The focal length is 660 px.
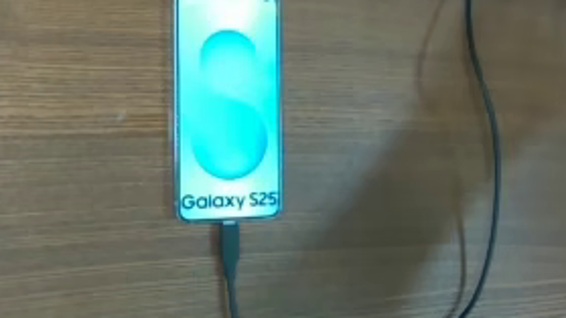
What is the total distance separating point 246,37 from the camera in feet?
1.376

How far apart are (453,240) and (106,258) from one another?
0.845 feet

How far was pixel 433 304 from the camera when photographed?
0.497m

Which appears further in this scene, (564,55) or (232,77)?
(564,55)

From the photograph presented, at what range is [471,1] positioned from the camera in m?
0.510

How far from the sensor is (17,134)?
36.7cm

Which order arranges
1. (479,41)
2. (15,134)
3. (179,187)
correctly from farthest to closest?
(479,41)
(179,187)
(15,134)

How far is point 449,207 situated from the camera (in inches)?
19.77

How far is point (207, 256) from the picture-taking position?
41.9 centimetres

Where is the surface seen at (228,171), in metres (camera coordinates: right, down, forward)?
(-0.035, 0.007, 0.416)

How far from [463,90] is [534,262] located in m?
0.150

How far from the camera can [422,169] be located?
0.491 meters

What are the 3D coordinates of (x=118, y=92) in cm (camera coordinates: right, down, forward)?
(-10.0, -4.1, 39.2)

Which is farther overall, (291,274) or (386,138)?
(386,138)

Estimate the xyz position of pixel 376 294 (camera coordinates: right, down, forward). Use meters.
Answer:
(0.064, 0.095, 0.475)

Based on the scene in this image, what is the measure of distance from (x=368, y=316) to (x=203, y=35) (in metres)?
0.226

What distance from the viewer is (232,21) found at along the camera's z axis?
0.415 m

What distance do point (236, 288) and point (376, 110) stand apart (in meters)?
0.159

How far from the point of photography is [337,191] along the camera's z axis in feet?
1.508

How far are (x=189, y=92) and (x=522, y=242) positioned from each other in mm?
296

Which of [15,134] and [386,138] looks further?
[386,138]

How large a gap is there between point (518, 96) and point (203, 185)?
0.271 meters

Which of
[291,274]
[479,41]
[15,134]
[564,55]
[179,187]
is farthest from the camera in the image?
[564,55]
